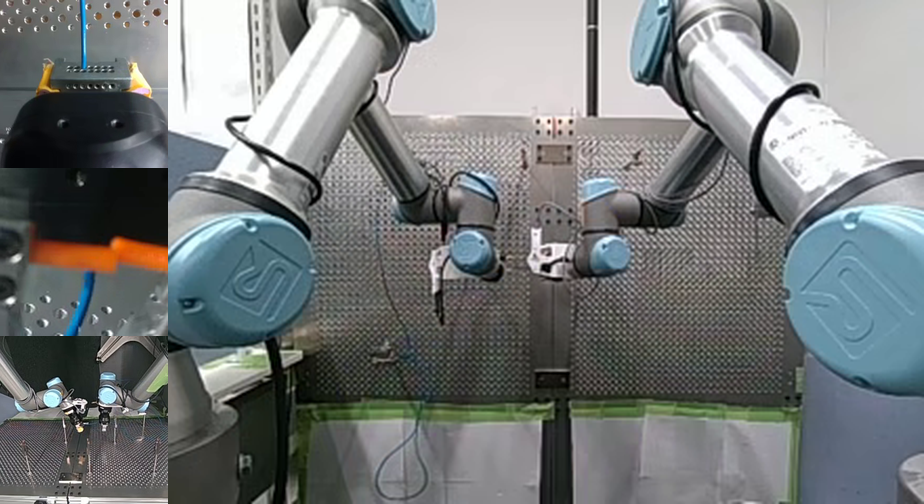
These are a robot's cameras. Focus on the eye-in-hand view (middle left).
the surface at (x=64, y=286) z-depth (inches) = 11.3
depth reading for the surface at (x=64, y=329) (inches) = 10.2
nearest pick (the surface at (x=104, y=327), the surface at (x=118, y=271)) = surface at (x=104, y=327)
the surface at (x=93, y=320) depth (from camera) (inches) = 10.7
